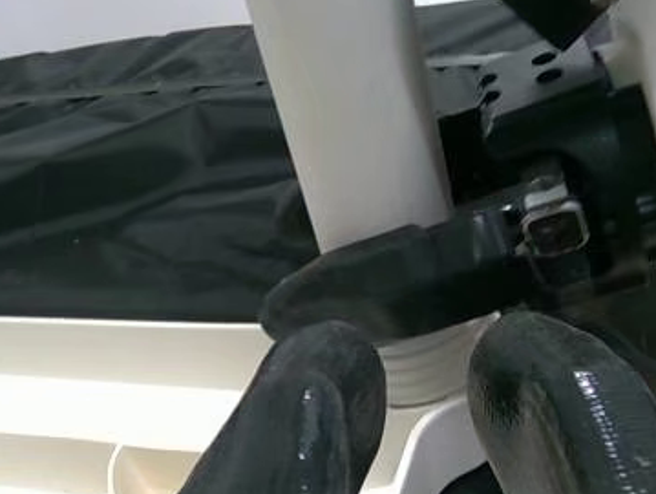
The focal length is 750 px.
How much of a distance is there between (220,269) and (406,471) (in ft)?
0.588

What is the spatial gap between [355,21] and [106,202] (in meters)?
0.289

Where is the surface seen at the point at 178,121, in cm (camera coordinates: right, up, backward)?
(-8.5, 7.1, -43.3)

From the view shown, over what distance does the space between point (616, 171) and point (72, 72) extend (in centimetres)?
59.9

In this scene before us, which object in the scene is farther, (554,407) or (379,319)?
(379,319)

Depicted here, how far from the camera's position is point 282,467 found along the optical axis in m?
0.064

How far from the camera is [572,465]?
0.063m

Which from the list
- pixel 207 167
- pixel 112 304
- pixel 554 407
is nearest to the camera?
pixel 554 407

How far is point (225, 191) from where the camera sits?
391 millimetres

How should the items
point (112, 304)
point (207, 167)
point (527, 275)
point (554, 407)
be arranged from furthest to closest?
point (207, 167)
point (112, 304)
point (527, 275)
point (554, 407)

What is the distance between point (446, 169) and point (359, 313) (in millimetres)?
45

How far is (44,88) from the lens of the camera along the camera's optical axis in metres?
0.652

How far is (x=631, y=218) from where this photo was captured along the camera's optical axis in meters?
0.158

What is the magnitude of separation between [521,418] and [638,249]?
0.326 feet

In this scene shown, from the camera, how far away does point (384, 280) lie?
167 mm

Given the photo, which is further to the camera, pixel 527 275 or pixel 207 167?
pixel 207 167

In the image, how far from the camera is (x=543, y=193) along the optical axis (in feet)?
0.505

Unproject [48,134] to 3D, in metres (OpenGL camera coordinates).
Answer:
(-0.179, 0.072, -0.491)

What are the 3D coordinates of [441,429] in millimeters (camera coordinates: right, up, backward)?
(30, -48, -190)

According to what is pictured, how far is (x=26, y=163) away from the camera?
0.442m

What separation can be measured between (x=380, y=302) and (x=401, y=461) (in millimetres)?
43

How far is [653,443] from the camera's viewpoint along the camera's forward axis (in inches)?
2.43

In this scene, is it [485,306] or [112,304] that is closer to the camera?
[485,306]
